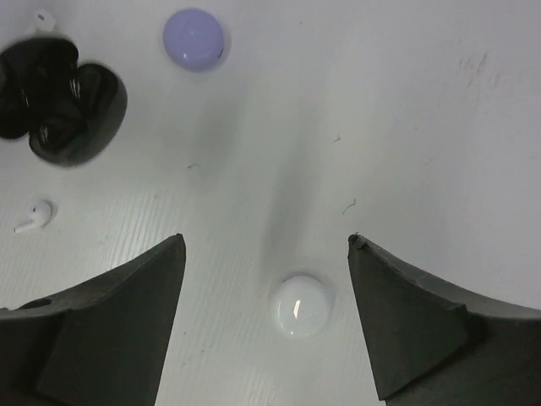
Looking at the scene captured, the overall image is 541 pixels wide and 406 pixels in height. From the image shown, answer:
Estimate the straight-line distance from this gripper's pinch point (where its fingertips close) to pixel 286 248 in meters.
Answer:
0.13

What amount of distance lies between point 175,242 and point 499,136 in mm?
303

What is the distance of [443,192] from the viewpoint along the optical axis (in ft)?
0.94

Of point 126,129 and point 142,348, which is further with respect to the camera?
point 126,129

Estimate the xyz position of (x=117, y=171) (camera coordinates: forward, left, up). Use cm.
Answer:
(27.0, 12.5, 2.7)

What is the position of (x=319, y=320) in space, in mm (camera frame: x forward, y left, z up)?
(257, -39, -91)

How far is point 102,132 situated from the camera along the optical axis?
142 millimetres

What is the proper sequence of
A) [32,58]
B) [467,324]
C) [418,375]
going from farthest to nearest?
[32,58]
[418,375]
[467,324]

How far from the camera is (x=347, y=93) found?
287 mm

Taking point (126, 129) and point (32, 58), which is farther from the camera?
point (126, 129)

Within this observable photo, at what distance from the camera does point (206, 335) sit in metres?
0.27

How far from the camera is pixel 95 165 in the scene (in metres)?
0.27

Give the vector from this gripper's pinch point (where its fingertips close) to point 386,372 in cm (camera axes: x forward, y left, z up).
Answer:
(-4.8, -3.8, -3.6)

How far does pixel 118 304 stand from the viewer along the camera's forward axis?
0.08 meters

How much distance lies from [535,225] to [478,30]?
185 millimetres

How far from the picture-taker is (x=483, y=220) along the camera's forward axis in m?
0.29

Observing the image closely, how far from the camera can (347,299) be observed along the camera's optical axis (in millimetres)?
277

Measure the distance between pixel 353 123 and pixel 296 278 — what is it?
0.14m

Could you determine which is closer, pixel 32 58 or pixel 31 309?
pixel 31 309

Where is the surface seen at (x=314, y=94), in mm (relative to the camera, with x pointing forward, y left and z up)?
(285, -38, 95)

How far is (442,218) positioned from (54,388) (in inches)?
11.63

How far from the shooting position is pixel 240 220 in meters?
0.27

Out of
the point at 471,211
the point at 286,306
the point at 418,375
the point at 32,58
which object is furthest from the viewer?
the point at 471,211

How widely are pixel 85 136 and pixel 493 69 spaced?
0.34m

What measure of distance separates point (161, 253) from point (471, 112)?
29.9 cm

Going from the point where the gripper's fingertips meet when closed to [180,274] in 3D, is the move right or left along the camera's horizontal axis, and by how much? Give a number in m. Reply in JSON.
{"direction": "left", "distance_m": 0.037}

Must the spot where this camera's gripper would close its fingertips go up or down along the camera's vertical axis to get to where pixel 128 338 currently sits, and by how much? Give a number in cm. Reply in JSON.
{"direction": "down", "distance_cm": 2.0}
